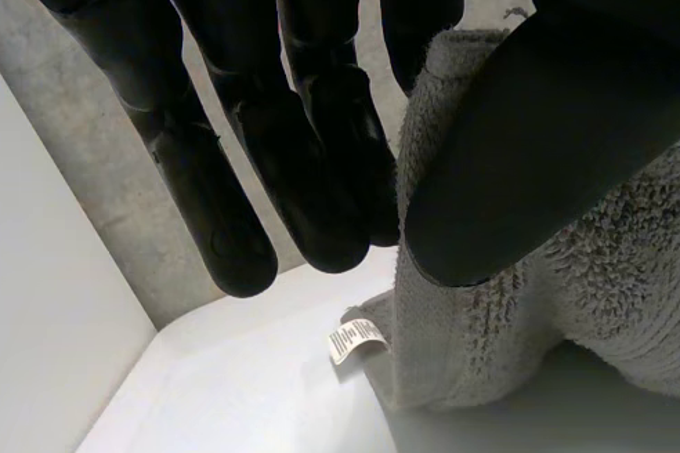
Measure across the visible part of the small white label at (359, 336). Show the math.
Real span ≈ 4.0 cm
Edge pixels: (330, 348), (378, 329)
Span in the image = √((378 - 330)² + (348 - 329)²) = 52 px
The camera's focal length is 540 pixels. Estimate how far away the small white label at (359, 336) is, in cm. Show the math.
Depth = focal length × real span / span in the image = 540 × 4.0 / 52 = 41.5 cm
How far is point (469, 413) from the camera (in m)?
0.28
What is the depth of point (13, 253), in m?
0.47
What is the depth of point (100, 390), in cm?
51.3
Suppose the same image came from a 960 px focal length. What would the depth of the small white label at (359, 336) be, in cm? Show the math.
Depth = focal length × real span / span in the image = 960 × 4.0 / 52 = 73.8 cm
